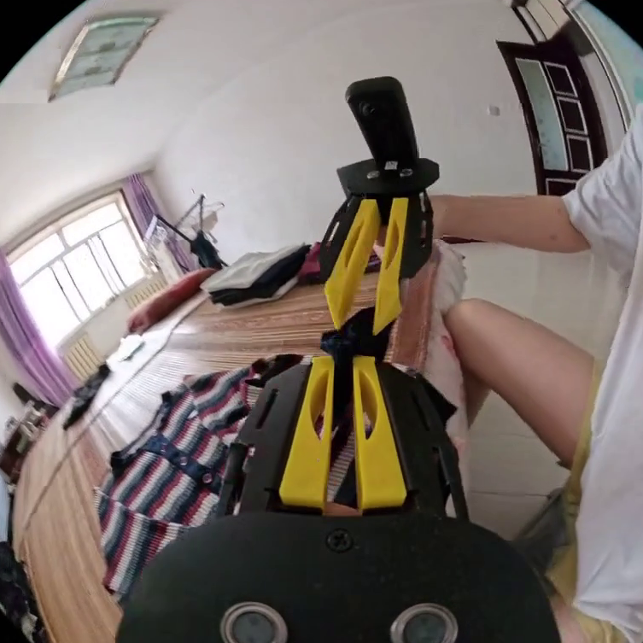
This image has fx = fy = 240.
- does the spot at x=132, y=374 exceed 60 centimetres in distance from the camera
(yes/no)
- Yes
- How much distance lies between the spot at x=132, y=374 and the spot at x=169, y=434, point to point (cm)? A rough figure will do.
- 86 centimetres
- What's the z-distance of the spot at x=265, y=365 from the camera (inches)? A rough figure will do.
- 28 inches
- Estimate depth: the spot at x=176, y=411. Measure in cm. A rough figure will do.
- 70 centimetres
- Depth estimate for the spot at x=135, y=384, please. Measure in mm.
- 1038 millimetres
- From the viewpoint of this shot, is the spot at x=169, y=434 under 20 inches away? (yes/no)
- No
